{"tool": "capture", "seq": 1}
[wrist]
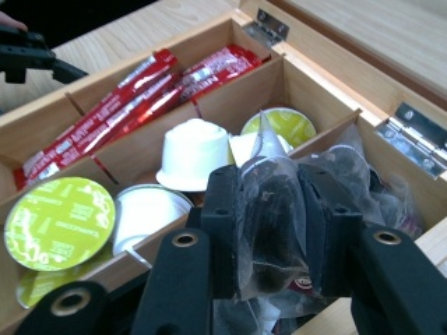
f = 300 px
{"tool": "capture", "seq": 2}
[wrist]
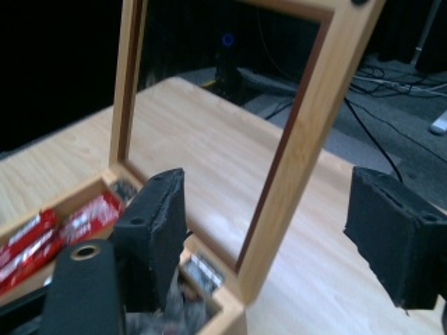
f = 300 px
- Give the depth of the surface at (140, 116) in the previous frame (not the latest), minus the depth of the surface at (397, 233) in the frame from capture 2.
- 5.1 inches
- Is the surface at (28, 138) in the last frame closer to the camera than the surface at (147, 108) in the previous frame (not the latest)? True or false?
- false
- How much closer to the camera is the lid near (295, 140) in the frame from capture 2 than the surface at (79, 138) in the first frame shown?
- 1.5 inches
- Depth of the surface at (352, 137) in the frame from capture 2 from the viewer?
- 56.0 inches
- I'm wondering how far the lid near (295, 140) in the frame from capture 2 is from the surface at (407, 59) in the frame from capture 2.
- 82.8 inches
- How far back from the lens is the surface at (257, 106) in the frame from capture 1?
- 8.5 inches
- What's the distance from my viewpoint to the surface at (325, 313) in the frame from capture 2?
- 11.5 inches
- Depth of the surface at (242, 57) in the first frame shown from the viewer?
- 9.2 inches
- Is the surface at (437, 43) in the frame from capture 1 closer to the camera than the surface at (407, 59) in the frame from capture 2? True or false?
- true
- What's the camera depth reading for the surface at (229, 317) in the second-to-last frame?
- 5.0 inches
